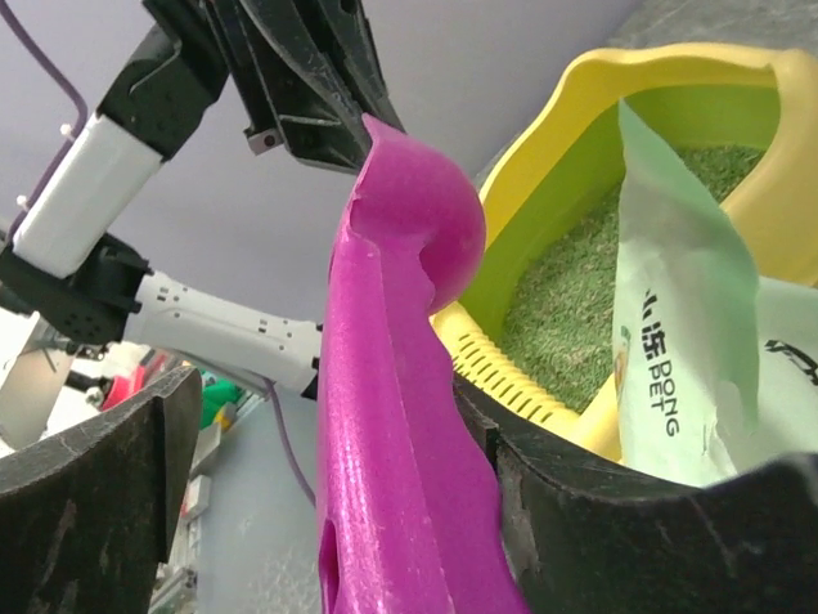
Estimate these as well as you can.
Only counting the approach direction, the bag seen at <744, 348> is forward of the fingertip plane by 1.7 cm.
